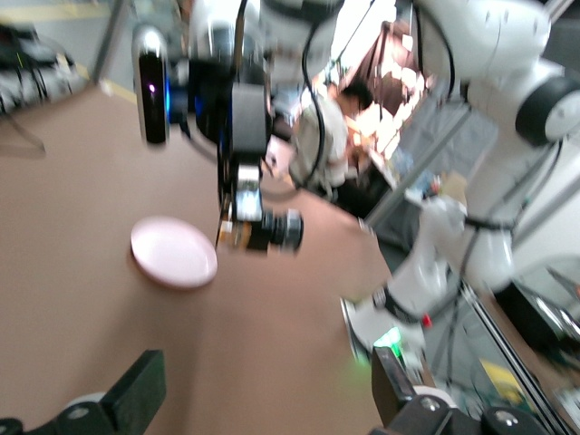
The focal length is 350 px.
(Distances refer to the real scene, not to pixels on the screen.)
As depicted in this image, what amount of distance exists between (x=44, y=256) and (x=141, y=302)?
18.0cm

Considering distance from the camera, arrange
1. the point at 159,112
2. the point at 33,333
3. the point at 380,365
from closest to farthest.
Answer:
the point at 380,365, the point at 159,112, the point at 33,333

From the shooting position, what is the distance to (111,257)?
2.235ft

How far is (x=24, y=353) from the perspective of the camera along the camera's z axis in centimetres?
47.4

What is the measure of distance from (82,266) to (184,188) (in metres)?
0.432

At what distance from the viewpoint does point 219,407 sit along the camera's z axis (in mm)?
565

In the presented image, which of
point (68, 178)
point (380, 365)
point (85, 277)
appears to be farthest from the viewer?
point (68, 178)

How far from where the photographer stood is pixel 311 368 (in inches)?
29.20

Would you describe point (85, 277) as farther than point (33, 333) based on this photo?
Yes

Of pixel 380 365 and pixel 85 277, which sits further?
pixel 85 277

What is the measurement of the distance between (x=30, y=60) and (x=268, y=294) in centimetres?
103.8

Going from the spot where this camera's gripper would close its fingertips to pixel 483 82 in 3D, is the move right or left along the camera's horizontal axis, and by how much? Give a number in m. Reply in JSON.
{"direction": "right", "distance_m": 0.319}

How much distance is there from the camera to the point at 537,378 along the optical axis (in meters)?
1.362

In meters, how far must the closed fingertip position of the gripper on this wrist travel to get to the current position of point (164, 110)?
0.289

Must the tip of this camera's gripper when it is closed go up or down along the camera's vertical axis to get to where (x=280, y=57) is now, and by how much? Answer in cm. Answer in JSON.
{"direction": "up", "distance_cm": 26.6}

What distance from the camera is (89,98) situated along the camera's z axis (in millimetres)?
1129

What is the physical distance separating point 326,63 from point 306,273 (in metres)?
0.666

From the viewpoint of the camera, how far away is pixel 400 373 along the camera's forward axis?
0.407ft

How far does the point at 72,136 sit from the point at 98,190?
0.754 feet

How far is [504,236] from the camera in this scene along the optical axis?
681 mm

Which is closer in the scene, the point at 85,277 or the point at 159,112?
the point at 159,112

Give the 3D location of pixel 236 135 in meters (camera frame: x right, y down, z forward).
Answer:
(-0.057, -0.087, 0.357)

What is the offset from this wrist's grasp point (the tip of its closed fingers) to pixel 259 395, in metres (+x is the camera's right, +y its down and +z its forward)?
(-0.049, 0.247, 0.457)

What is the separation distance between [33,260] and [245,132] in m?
0.474

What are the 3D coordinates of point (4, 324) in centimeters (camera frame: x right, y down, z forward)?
(-40.4, 14.5, 48.8)

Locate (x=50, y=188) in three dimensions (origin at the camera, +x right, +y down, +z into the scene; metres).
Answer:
(-0.512, -0.071, 0.735)

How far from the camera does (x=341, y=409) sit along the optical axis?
0.699 meters
